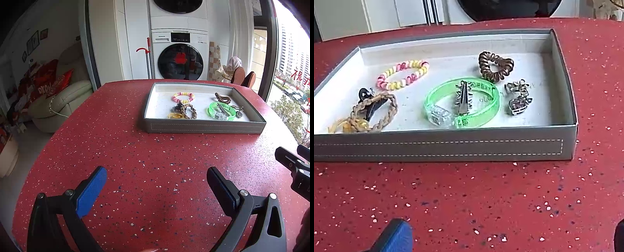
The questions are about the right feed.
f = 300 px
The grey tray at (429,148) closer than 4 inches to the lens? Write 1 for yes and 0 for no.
0

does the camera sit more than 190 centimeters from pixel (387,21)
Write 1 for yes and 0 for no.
0

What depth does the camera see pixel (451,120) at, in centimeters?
27.2 centimeters

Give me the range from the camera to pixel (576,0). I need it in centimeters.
118.0 centimeters

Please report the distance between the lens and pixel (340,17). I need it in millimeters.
1105 millimeters

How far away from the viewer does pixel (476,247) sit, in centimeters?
18.3 centimeters

